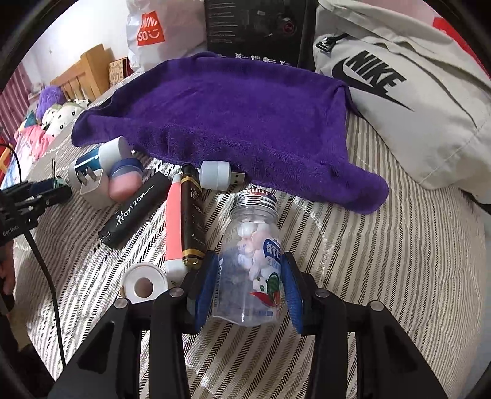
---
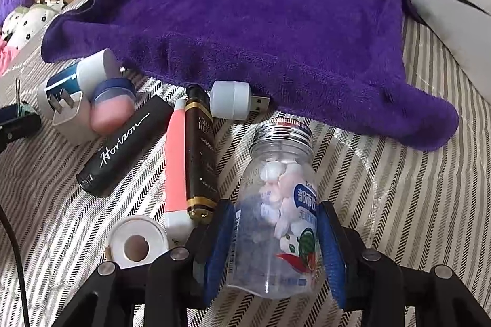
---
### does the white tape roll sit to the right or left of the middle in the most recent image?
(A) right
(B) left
(B) left

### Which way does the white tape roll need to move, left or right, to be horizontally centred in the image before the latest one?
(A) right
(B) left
(A) right

